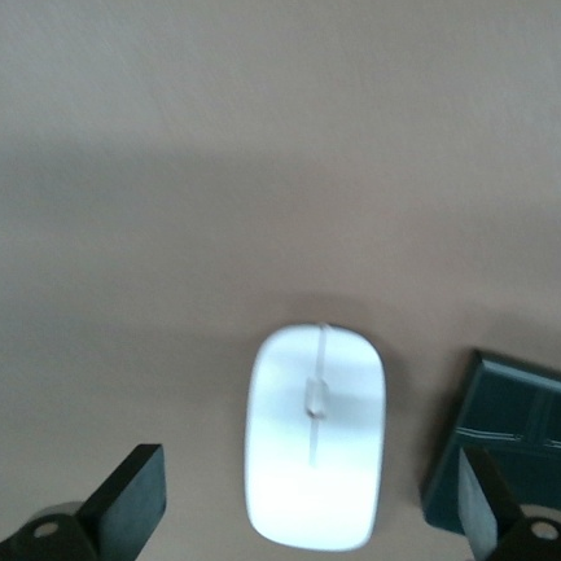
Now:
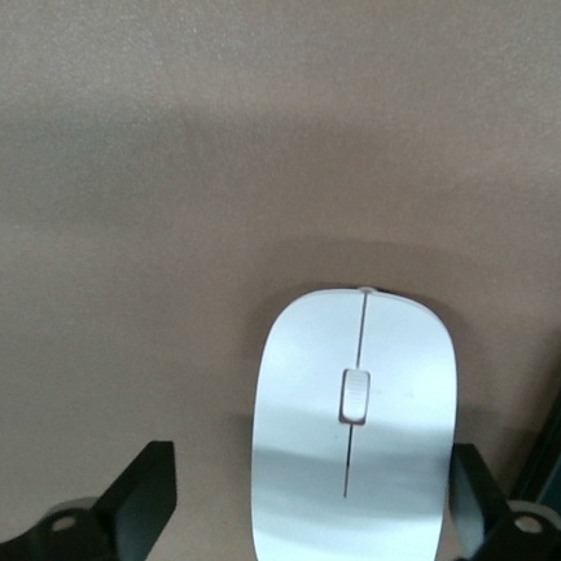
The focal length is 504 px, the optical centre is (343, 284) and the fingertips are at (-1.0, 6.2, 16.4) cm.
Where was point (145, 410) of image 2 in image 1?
[146, 402]
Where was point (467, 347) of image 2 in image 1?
[392, 364]
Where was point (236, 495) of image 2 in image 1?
[229, 470]
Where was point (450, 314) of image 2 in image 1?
[380, 342]
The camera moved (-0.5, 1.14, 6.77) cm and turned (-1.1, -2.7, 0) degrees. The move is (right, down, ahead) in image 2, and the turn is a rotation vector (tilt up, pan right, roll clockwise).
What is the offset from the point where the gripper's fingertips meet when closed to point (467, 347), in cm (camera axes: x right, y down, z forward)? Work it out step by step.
In image 1: (392, 364)
Lens distortion: small
With the camera's turn undone = (392, 364) rotated by (1.1, 2.7, 0) degrees = (416, 355)
Parallax in x = 416 − 467 = -51 px
Pixels from centre = 416 − 343 = 73 px
Depth = (focal length × move right − pixels from centre × move ahead) ÷ parallax = (504 × (-0.5) − 73 × 6.77) ÷ (-51) = (-252 − 494.21) ÷ (-51) = -746.21 ÷ (-51) = 14.6 cm
Right of the camera = (x − centre x) × depth ÷ focal length = (467 − 343) × 14.6 ÷ 504 = 3.6 cm
Down from the camera = (y − centre y) × depth ÷ focal length = (347 − 284) × 14.6 ÷ 504 = 1.8 cm
Offset = (right, down, depth) − fingertips = (3.6, 1.8, 14.6) − (-1.0, 6.2, 16.4) = (4.6, -4.4, -1.8) cm
Is that point where the fingertips would close? no
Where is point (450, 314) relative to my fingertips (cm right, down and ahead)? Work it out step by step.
In image 1: (380, 342)
Lens distortion: small
With the camera's turn undone = (380, 342) rotated by (1.1, 2.7, 0) degrees = (404, 332)
Parallax in x = 404 − 450 = -46 px
Pixels from centre = 404 − 343 = 61 px
Depth = (focal length × move right − pixels from centre × move ahead) ÷ parallax = (504 × (-0.5) − 61 × 6.77) ÷ (-46) = (-252 − 412.97) ÷ (-46) = -664.97 ÷ (-46) = 14.5 cm
Right of the camera = (x − centre x) × depth ÷ focal length = (450 − 343) × 14.5 ÷ 504 = 3.1 cm
Down from the camera = (y − centre y) × depth ÷ focal length = (314 − 284) × 14.5 ÷ 504 = 0.9 cm
Offset = (right, down, depth) − fingertips = (3.1, 0.9, 14.5) − (-1.0, 6.2, 16.4) = (4.1, -5.3, -1.9) cm
Is that point where the fingertips would close? no
